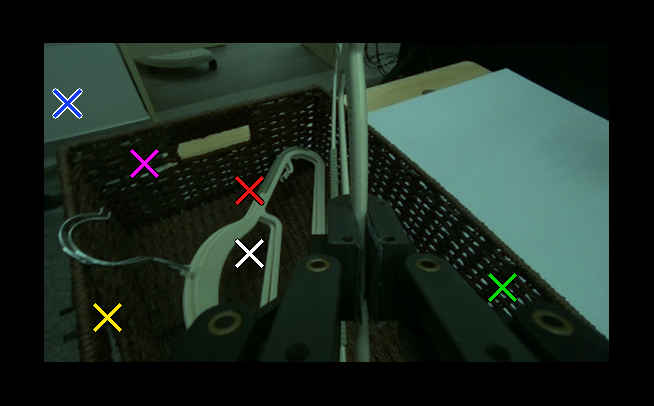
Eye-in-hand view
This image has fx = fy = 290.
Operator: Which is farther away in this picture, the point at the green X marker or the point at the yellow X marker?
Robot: The point at the green X marker, I'd say.
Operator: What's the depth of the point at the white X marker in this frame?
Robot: Approximately 0.320 m.
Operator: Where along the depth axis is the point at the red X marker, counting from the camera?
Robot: It's 0.376 m away.
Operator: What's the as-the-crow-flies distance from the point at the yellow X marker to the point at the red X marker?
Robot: About 0.216 m, straight-line.
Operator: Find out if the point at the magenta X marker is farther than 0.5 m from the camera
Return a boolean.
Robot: false
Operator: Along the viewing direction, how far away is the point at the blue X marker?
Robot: 1.063 m.
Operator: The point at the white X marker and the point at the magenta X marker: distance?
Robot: Straight line: 0.140 m.
